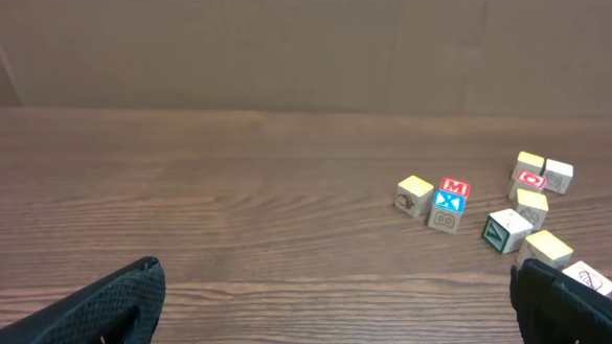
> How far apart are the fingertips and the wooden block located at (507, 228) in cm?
28.7 centimetres.
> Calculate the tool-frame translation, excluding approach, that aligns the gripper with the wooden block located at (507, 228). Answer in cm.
16.6 centimetres right, 13.4 centimetres down.
